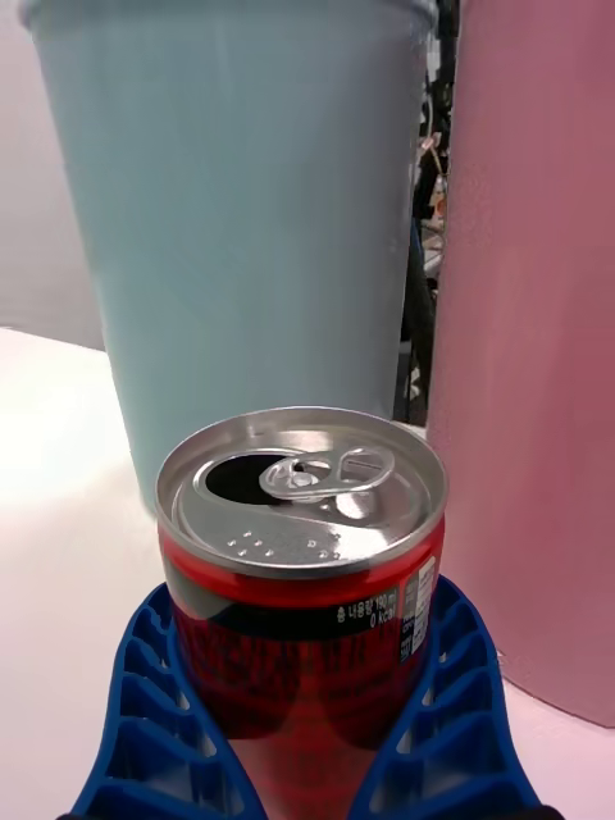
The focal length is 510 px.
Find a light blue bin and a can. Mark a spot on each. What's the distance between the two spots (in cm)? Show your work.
Light blue bin: at (231, 206), depth ≈ 16.9 cm
Can: at (301, 584), depth ≈ 8.5 cm
Difference in the image plane ≈ 10.2 cm
Depth difference = 16.9 − 8.5 = 8.4 cm
Straight-line distance = √(difference in the image plane² + depth difference²) = √(10.2² + 8.4²) = 13.2 cm
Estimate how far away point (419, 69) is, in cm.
18.6
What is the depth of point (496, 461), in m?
0.157
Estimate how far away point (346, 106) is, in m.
0.165
